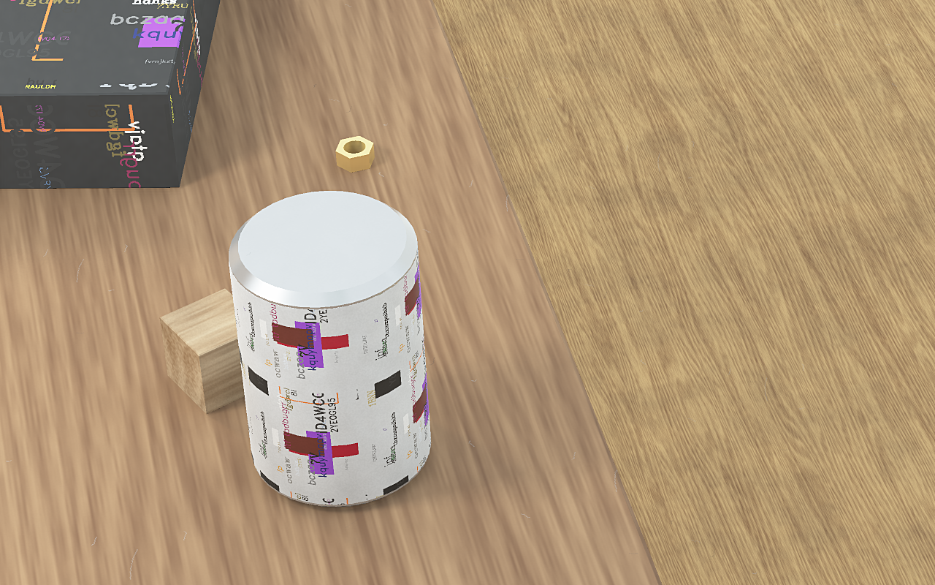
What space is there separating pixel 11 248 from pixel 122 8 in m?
0.136

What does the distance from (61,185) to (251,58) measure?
0.441 feet

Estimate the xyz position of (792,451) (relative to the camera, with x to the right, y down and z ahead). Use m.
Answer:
(0.289, 0.141, 2.556)

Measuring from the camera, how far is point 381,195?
4.363 ft

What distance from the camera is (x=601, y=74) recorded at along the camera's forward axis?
119.77 inches

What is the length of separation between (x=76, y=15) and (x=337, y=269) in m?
0.316

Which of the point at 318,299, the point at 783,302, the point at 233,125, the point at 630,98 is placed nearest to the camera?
the point at 318,299

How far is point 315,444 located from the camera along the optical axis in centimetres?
113.7

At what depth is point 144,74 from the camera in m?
1.321

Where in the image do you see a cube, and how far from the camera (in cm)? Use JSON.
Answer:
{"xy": [204, 351], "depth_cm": 119.3}

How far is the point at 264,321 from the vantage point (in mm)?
1108

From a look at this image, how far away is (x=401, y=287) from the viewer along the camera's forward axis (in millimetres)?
1109

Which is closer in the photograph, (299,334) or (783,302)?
(299,334)

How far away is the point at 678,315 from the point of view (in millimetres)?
2715

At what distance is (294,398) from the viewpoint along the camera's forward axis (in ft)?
3.690

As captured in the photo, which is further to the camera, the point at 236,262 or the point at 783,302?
the point at 783,302

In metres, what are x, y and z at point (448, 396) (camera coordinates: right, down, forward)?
(-0.008, 0.044, 1.214)

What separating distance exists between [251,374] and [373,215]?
79mm
